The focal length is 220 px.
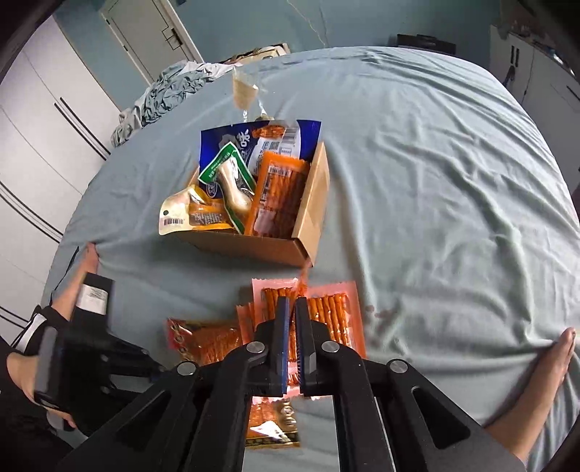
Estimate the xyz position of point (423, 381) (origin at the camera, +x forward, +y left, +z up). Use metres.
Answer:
(0.056, -0.044, -0.045)

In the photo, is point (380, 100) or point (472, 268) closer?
point (472, 268)

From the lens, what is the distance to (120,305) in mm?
384

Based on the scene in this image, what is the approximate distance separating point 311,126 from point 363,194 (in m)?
0.124

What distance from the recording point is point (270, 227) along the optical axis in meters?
0.280

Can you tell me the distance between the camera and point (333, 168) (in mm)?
358

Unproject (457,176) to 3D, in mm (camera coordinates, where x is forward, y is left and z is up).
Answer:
(281, -272, 114)

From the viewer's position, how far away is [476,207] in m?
0.254

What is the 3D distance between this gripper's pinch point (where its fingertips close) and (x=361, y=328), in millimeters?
139

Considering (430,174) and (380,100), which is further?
(380,100)

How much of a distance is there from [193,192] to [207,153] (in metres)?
0.077

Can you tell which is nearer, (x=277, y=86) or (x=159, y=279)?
(x=159, y=279)

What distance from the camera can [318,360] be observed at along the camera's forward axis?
76 millimetres

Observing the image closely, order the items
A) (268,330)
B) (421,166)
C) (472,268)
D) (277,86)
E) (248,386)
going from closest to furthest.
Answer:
(248,386)
(268,330)
(472,268)
(421,166)
(277,86)

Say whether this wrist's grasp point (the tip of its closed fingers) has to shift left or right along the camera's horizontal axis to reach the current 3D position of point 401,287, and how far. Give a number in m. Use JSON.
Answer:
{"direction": "right", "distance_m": 0.132}

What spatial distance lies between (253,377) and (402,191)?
318mm

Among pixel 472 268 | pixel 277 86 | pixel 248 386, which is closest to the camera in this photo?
pixel 248 386

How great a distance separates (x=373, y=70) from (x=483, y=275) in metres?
0.676

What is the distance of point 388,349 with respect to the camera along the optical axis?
0.721ft

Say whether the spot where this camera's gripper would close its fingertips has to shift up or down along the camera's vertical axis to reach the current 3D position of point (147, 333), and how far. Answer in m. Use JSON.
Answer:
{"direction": "down", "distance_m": 0.108}

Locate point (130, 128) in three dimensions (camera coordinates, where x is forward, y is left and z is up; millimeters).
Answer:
(976, 978, 716)

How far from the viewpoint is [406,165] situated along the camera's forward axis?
315 mm

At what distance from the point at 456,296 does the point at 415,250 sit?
0.082 m

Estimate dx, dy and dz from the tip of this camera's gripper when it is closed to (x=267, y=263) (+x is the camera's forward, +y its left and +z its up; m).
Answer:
(0.169, 0.032, 0.013)

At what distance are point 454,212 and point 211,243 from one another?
0.351m

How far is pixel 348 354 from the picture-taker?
0.243 ft

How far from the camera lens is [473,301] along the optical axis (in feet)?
0.666
